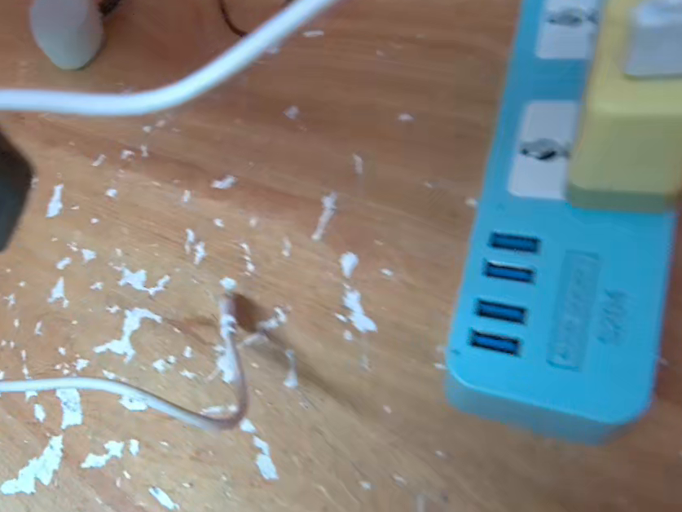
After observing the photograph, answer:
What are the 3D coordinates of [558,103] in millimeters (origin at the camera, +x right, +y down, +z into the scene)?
(65, -45, 217)

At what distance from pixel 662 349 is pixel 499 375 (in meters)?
0.058

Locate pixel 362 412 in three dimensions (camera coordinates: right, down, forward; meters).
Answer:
(0.006, 0.054, 0.213)

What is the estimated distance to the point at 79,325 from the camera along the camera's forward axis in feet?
0.805

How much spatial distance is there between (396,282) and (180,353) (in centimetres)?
9.3

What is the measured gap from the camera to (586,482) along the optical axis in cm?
19.8

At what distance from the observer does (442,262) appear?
0.233 m

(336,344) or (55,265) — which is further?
(55,265)

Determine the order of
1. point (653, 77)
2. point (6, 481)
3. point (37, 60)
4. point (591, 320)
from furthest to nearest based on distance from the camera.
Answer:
point (37, 60), point (6, 481), point (591, 320), point (653, 77)

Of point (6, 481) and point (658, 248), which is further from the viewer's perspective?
point (6, 481)

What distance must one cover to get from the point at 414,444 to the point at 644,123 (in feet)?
0.356

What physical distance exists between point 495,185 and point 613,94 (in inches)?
1.98

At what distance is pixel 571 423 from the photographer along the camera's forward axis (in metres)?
0.184

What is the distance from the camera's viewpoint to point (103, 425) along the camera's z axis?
0.223 m

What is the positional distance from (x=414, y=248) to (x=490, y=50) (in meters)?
0.088

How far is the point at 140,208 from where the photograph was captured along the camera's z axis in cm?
26.8

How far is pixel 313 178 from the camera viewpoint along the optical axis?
0.846ft

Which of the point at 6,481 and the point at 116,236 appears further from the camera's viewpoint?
the point at 116,236

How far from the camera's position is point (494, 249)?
0.200m

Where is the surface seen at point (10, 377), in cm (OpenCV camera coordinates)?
(-16.4, 5.7, 23.9)

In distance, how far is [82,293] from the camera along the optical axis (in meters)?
0.253

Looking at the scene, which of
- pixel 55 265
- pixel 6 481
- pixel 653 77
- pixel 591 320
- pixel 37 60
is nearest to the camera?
pixel 653 77

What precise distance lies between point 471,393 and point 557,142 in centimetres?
8.1
